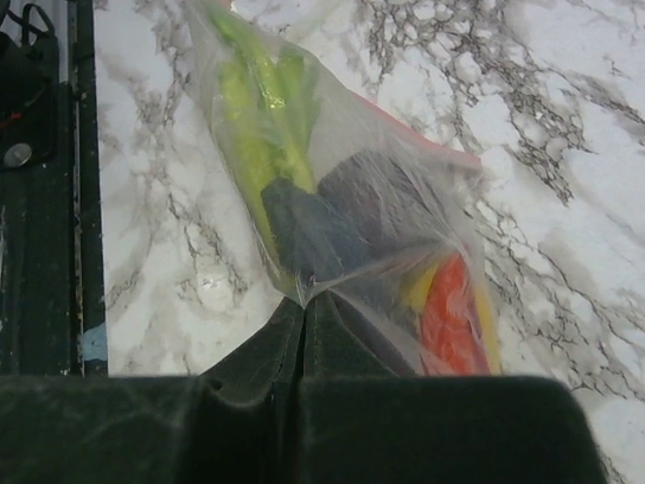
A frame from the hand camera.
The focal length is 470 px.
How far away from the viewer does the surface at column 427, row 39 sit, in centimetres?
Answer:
approx. 46.1cm
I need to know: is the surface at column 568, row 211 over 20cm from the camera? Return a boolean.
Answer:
true
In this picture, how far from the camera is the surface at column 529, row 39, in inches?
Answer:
approx. 17.3in
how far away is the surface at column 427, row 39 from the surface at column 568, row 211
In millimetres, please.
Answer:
approx. 225mm
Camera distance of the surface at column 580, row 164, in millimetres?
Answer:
approx. 372mm
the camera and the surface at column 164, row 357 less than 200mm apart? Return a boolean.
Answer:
false
